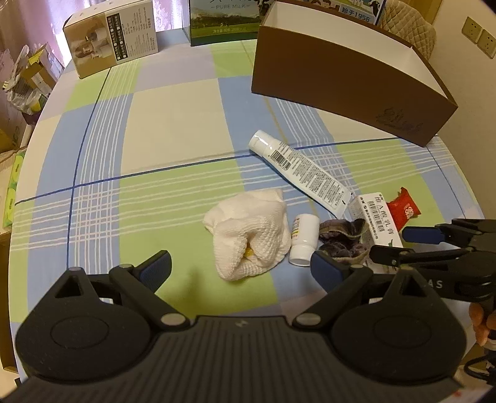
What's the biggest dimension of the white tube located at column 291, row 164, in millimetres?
139

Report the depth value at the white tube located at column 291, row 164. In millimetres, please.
265

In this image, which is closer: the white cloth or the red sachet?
white cloth

